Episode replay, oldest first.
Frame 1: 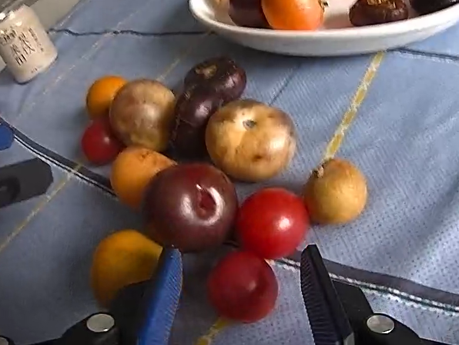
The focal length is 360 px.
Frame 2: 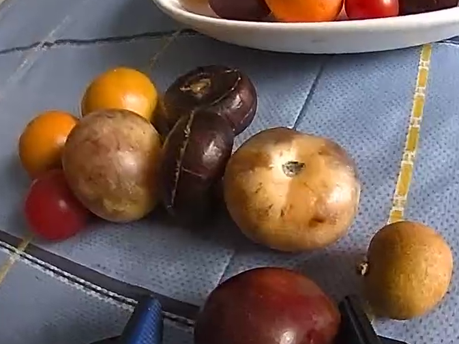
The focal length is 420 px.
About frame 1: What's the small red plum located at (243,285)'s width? About 26 mm.
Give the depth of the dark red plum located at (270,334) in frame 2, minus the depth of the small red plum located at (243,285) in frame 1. -29 mm.
